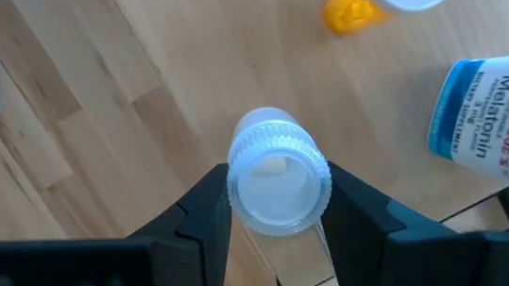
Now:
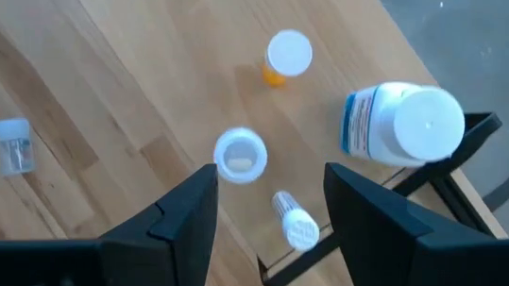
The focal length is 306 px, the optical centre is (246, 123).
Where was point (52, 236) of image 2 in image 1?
[24, 195]
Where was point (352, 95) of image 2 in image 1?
[470, 65]
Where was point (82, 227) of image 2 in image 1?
[58, 187]
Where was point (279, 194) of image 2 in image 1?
hidden
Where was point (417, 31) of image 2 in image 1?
out of view
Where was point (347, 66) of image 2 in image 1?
[462, 14]
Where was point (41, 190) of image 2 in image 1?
[8, 138]
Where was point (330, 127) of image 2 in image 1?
[416, 110]
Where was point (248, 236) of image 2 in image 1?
[269, 253]
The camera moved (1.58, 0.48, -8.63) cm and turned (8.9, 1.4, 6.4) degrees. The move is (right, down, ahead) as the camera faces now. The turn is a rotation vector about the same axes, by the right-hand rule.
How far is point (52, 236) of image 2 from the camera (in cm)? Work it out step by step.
In image 1: (24, 195)
Lens distortion: small
Without the rotation = (24, 195) rotated by (-8.9, -1.4, -6.4) degrees = (12, 277)
Parallax in y = 277 - 236 = 41 px
Pixels from centre = 277 - 123 = 154 px
Depth = (focal length * move down - pixels from centre * move ahead) / parallax = (306 * 0.48 - 154 * (-8.63)) / 41 = (146.88 - (-1329.02)) / 41 = 1475.9 / 41 = 36.0 cm
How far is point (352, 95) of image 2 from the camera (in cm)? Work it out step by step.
In image 1: (470, 65)
Lens distortion: small
Without the rotation = (470, 65) rotated by (-8.9, -1.4, -6.4) degrees = (449, 91)
Parallax in x = 449 - 352 = 97 px
Pixels from centre = 449 - 246 = 203 px
Depth = (focal length * move right - pixels from centre * move ahead) / parallax = (306 * 1.58 - 203 * (-8.63)) / 97 = (483.48 - (-1751.89)) / 97 = 2235.37 / 97 = 23.0 cm
